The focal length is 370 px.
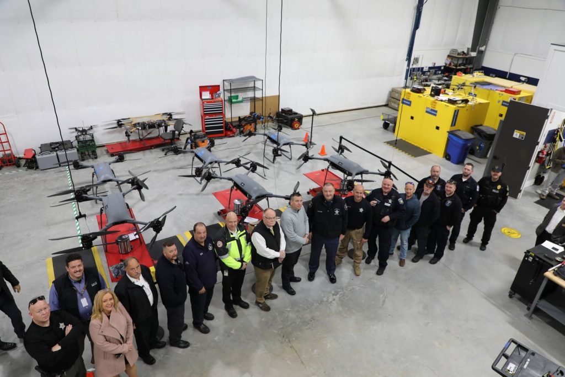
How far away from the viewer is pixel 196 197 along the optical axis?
877 centimetres

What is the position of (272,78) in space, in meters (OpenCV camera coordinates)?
(-0.34, -3.87, 13.12)

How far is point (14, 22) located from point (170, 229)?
264 inches

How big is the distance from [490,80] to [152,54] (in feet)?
39.9

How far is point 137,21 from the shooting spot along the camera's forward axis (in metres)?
10.4

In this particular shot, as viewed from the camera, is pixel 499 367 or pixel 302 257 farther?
pixel 302 257

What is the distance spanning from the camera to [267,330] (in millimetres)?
5398

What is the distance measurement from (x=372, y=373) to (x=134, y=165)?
812 centimetres

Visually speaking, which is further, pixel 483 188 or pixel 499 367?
pixel 483 188

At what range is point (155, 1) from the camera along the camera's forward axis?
34.3 feet

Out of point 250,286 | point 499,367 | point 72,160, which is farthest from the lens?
point 72,160

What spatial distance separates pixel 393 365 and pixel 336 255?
213 centimetres

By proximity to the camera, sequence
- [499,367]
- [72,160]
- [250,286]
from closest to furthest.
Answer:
[499,367], [250,286], [72,160]

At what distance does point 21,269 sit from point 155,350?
10.4 feet

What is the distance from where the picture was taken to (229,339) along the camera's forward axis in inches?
205

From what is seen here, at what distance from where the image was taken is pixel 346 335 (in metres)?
5.39

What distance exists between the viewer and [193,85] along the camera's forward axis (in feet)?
38.9

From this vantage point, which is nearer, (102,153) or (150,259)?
(150,259)

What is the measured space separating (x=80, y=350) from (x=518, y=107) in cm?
967

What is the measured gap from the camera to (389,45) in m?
15.1

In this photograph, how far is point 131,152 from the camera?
11047 millimetres

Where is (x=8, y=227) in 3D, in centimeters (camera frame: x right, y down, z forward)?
(-551, 79, 750)

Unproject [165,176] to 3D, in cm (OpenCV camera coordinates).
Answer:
(-304, -30, 970)
